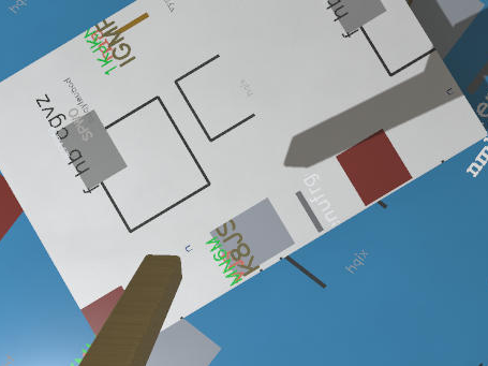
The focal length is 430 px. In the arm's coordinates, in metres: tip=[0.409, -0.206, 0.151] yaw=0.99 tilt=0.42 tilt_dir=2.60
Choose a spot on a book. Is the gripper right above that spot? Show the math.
Book: at (218, 136)
Going straight down, the gripper lands at: (325, 250)
Offset right in the image: about -0.050 m
Offset up in the image: about 0.051 m
Image right, in the arm's axes = (cos(yaw), sin(yaw)) = (cos(0.99), sin(0.99)) = (0.549, 0.836)
Image up, in the arm's axes = (-sin(yaw), cos(yaw)) = (-0.836, 0.549)
Move = offset right * image right + offset up * image up = -0.050 * (0.549, 0.836) + 0.051 * (-0.836, 0.549) = (-0.070, -0.014) m
Target = tip + move = (0.409, -0.206) + (-0.070, -0.014) = (0.339, -0.220) m
Distance to move = sqrt((-0.070)^2 + (-0.014)^2) = 0.071 m
Lined up (within 0.02 m)? 0.071 >= 0.02, so no
